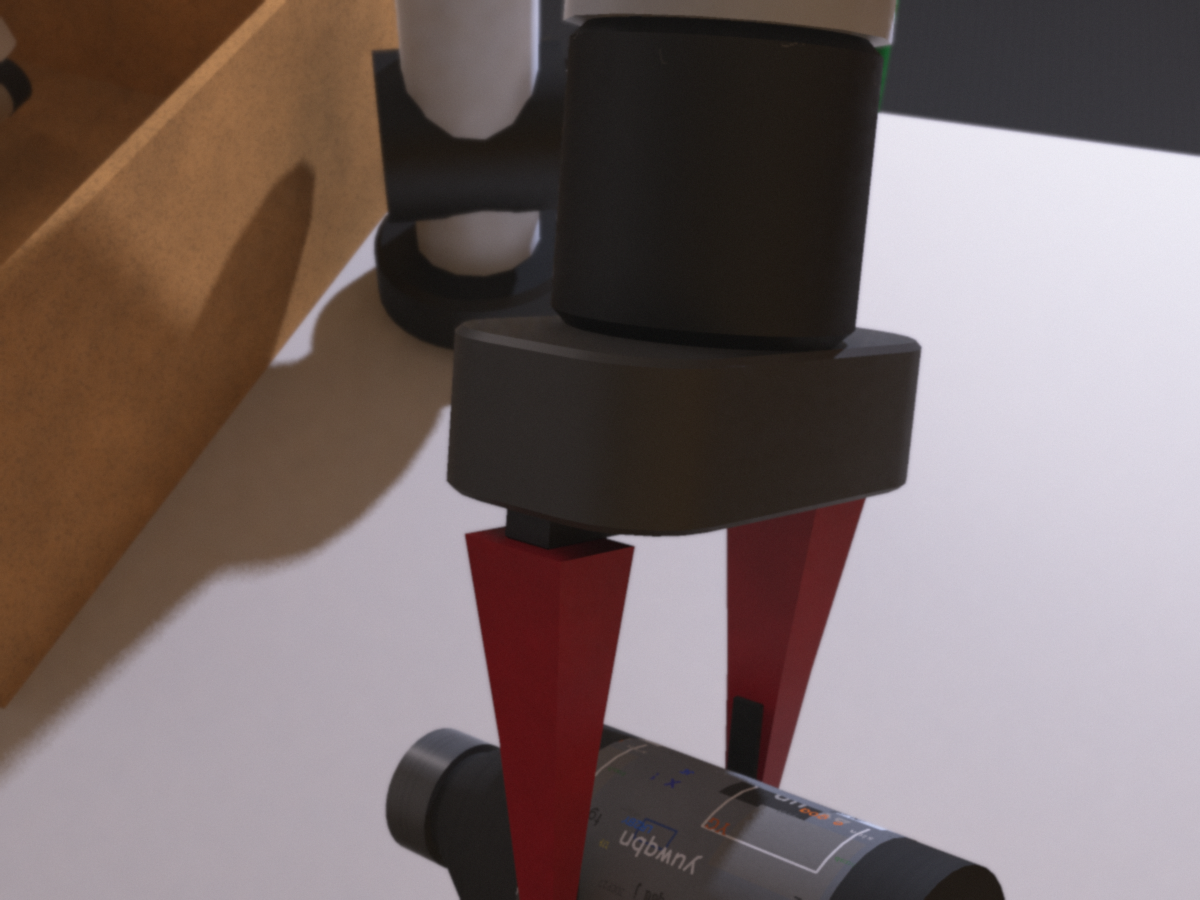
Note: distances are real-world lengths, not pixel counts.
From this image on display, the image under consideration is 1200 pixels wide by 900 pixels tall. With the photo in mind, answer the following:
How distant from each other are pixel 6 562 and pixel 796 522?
39.9cm

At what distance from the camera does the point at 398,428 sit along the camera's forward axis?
0.763 metres

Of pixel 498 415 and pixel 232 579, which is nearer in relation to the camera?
pixel 498 415

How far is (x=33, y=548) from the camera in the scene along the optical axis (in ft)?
2.097

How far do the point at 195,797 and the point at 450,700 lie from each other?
108 mm

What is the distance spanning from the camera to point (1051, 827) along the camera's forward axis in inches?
24.48

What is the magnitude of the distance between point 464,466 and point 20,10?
0.764m

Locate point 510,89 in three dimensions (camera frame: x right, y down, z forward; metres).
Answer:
(-0.040, -0.160, 0.704)

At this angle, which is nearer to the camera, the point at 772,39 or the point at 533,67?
the point at 772,39

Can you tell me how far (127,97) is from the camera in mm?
938

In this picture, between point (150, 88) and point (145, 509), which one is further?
point (150, 88)

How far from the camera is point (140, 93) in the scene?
37.04 inches

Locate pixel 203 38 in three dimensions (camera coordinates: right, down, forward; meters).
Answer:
(-0.224, -0.232, 0.893)

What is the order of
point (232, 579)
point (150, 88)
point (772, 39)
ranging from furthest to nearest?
point (150, 88) > point (232, 579) > point (772, 39)

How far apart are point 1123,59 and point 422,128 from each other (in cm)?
186.8

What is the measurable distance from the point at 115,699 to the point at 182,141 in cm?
23.3

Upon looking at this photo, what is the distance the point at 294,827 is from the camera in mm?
617

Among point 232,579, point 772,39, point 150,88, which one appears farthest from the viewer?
point 150,88

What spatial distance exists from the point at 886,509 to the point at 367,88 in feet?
1.106

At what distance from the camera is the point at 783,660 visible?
1.126ft

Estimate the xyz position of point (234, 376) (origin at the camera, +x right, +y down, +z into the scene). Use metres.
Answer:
(-0.175, -0.035, 0.760)

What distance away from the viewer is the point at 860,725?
653mm

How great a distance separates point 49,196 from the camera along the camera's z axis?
0.874 meters
